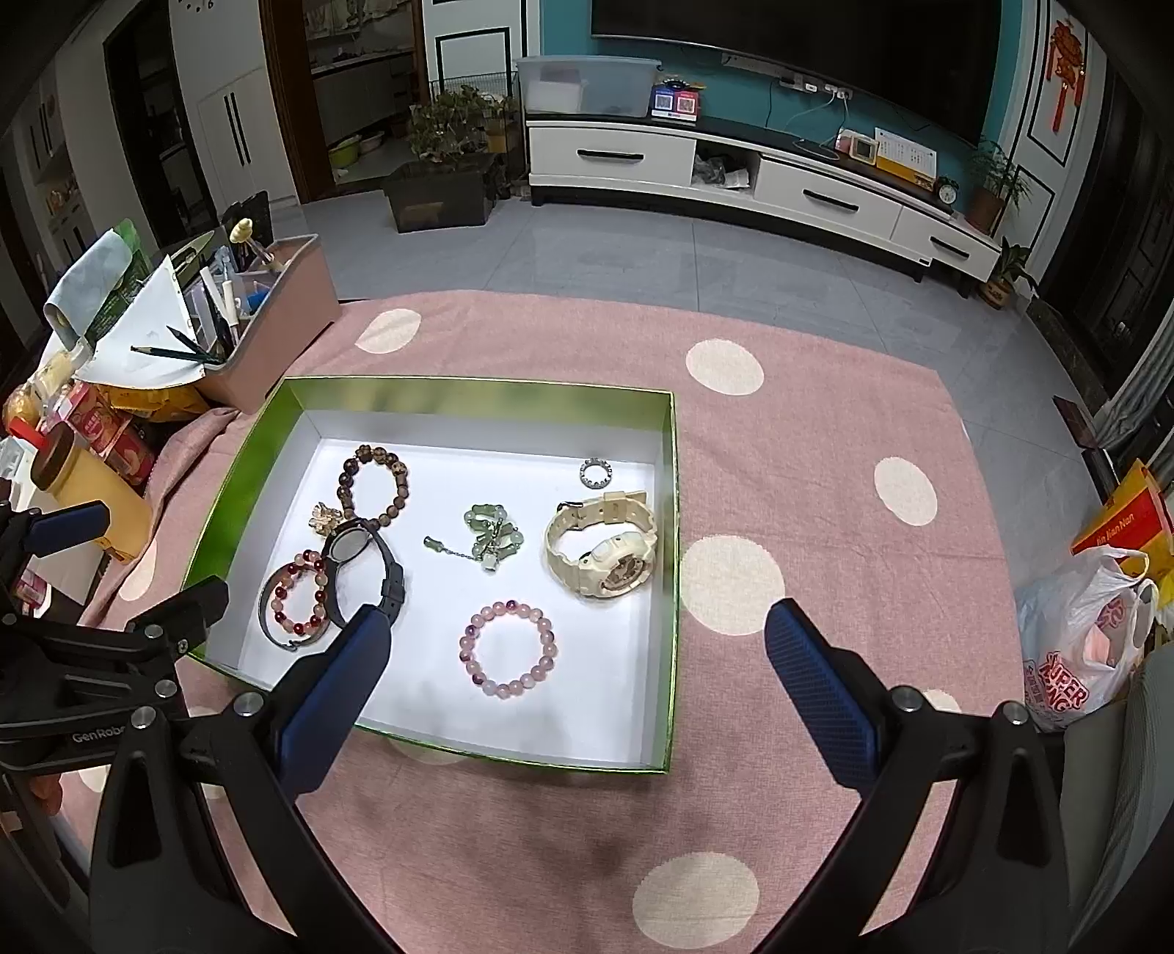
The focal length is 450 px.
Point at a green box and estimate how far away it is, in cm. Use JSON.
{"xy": [511, 445], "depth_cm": 31.3}
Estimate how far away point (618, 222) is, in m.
1.453
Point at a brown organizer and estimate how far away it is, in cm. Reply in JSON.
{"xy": [299, 306], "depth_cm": 37.0}
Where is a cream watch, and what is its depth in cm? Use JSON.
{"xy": [621, 561], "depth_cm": 24.0}
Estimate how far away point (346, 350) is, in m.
0.391
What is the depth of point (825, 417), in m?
0.350
